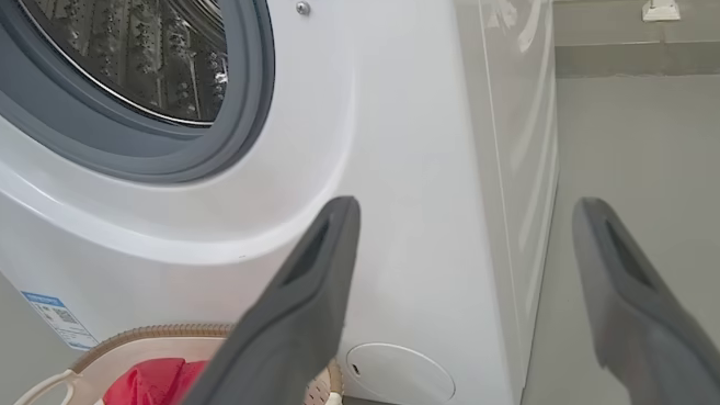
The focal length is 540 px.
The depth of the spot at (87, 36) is 52cm.
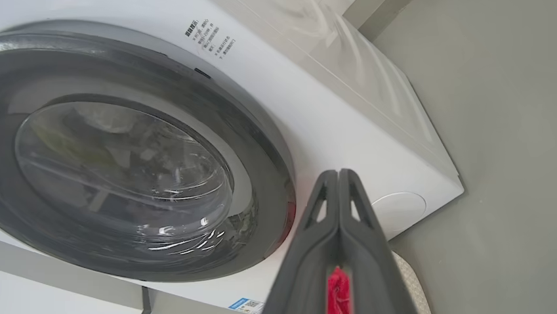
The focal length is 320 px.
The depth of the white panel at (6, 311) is 133cm.
